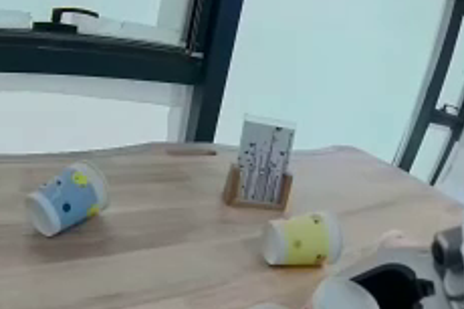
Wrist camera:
Ignore everything else; how wide is the blue paper cup at <69, 196> in centimetres?
approx. 6.1 cm
how far apart the blue paper cup at <69, 196> and the yellow-printed cup at <307, 241>
Report lengths in centimetres.
approx. 28.0 cm
What is the maximum extent of the blue paper cup at <69, 196> in centimetres?
approx. 9.6 cm
